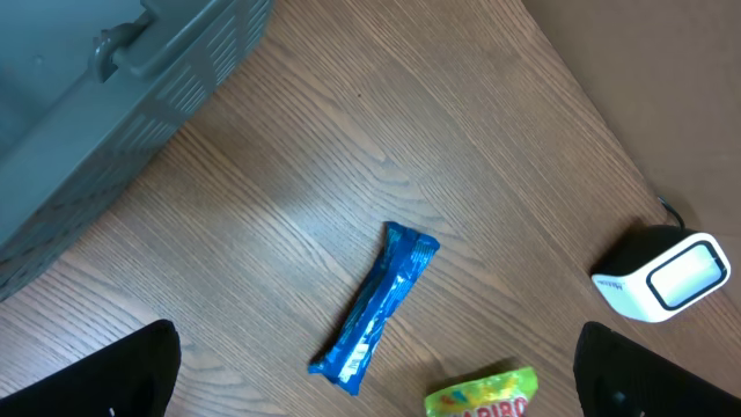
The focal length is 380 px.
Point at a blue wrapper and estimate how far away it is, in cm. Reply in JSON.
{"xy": [410, 248], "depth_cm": 40.9}
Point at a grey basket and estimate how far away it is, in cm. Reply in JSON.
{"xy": [52, 144], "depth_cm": 15.0}
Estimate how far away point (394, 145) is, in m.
0.423
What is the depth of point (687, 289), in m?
0.464
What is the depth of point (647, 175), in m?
0.521
